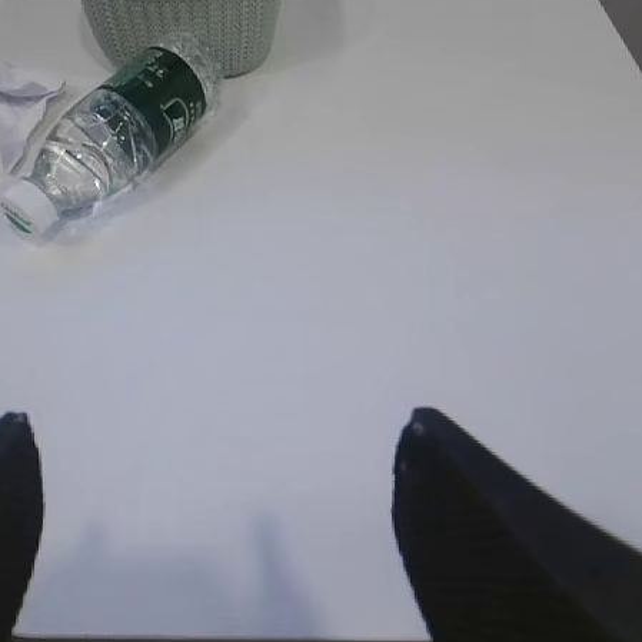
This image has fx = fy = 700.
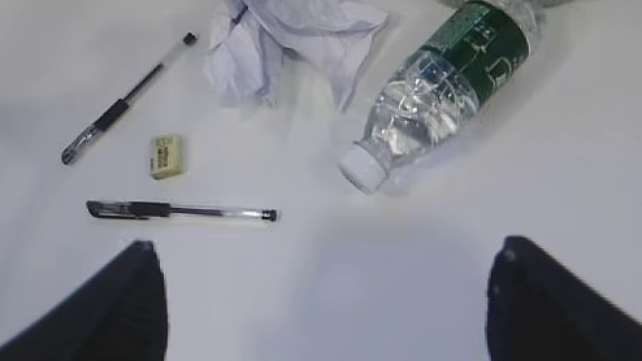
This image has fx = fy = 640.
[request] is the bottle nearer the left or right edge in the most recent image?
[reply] right
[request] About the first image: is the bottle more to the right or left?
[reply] left
